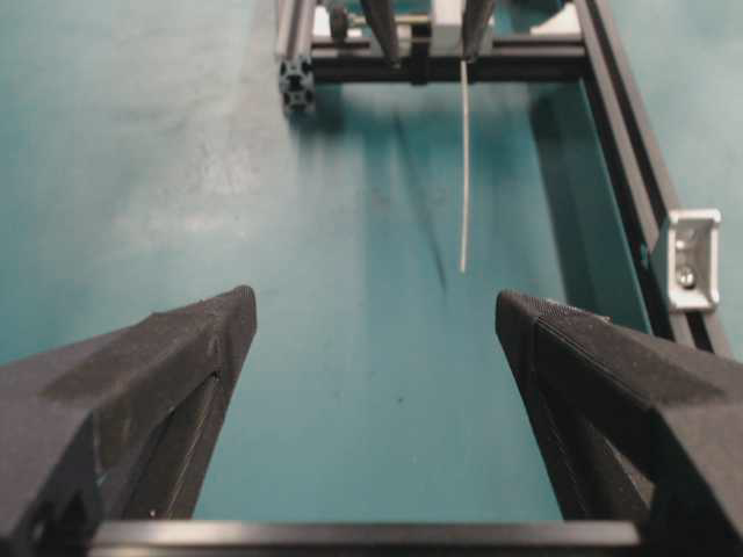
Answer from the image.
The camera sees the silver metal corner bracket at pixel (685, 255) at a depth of 11 inches.
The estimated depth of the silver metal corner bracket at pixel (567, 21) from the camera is 16 inches.
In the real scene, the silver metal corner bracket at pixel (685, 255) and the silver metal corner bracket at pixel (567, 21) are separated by 7 inches, point to point.
